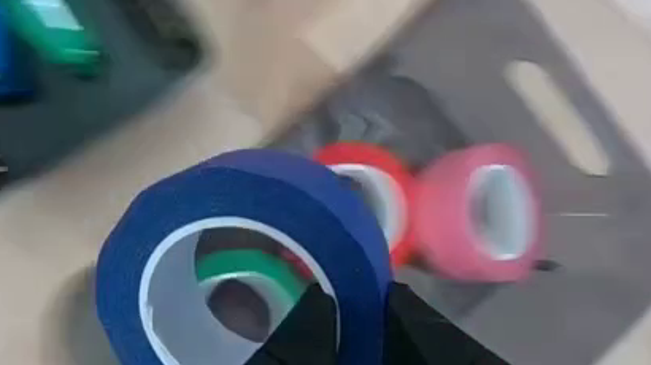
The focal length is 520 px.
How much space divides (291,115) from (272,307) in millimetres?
94

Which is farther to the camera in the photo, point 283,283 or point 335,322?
point 283,283

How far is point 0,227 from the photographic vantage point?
223 millimetres

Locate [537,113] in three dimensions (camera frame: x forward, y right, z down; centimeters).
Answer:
(27.9, 11.2, -3.6)

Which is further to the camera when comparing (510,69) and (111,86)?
(510,69)

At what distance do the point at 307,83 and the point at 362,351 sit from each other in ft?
0.588

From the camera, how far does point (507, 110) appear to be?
10.87 inches

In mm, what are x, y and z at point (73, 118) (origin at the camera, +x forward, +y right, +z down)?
(232, -114, -29)

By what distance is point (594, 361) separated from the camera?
273mm

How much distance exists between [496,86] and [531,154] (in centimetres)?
4.0

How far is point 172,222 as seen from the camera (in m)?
0.103

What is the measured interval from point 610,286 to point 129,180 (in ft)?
0.836

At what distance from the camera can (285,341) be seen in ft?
0.246

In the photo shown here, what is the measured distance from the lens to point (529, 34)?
0.283m

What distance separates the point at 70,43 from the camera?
0.718ft

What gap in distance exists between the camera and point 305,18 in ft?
0.852

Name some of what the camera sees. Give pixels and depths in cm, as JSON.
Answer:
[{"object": "pink roll", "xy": [480, 211], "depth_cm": 22.5}]

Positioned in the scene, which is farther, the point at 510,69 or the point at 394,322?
the point at 510,69
